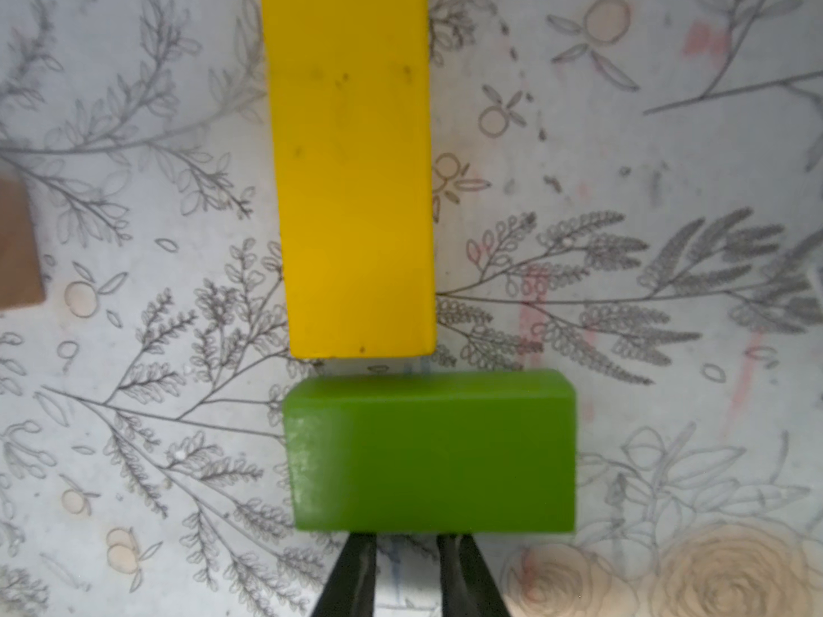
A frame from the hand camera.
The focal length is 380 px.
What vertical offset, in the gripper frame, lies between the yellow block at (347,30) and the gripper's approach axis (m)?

0.100 m up.

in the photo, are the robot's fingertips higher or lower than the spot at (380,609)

Higher.

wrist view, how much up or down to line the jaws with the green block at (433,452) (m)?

0.031 m up.

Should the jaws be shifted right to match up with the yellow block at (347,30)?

No.

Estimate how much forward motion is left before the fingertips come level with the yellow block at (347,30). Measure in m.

0.018 m.

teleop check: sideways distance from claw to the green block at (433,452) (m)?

0.005 m to the right.

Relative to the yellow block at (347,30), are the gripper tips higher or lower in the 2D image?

Lower.

